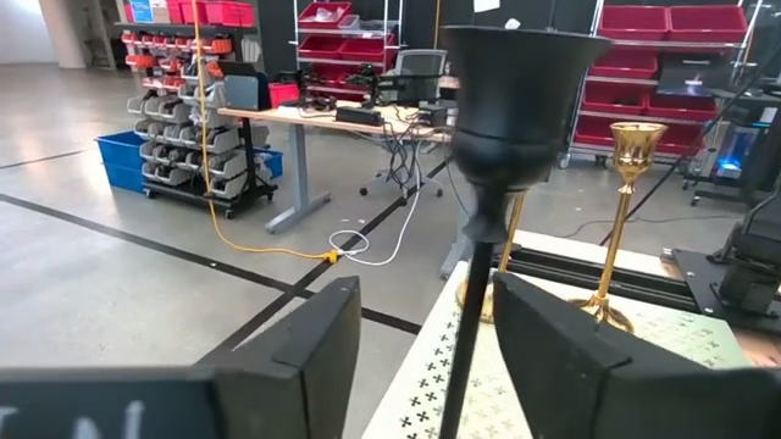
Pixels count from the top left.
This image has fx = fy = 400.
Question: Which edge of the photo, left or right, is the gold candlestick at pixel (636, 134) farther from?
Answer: left

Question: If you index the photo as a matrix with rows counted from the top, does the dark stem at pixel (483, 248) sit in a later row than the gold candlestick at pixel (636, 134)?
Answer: yes

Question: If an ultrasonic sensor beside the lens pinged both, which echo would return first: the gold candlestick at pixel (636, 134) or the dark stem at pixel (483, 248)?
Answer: the dark stem

